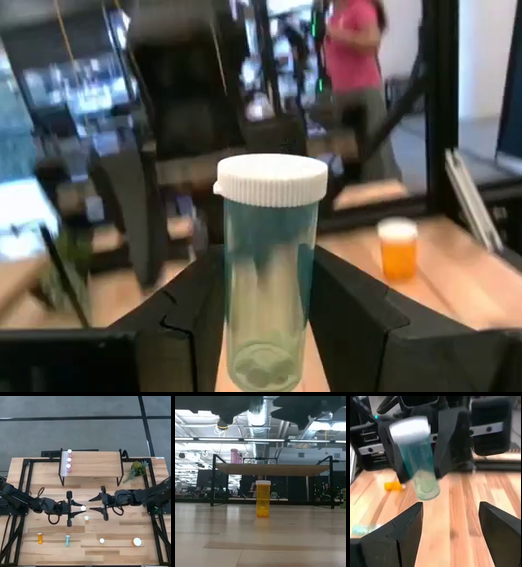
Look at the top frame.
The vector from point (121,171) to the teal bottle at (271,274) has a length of 4.4 inches.
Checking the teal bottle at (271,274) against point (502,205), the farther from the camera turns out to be point (502,205).
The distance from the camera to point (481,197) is 23.4 inches.
